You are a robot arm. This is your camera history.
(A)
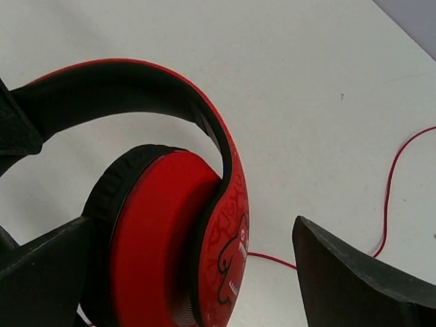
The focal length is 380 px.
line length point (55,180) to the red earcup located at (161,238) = 27.4 cm
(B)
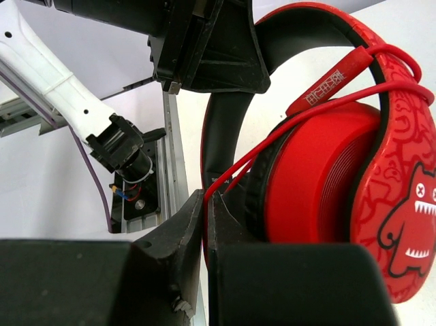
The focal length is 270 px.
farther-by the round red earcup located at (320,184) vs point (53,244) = 7.1 cm
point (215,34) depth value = 17.0 cm
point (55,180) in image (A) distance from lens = 37.2 cm
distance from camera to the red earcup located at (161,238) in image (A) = 13.8 cm
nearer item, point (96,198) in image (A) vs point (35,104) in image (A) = point (96,198) in image (A)
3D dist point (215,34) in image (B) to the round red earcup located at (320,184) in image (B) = 12.1 cm
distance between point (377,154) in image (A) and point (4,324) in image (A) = 46.5 cm
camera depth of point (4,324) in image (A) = 8.1 cm
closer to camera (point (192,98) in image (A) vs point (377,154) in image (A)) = point (192,98) in image (A)
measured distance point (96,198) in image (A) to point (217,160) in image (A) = 28.1 cm
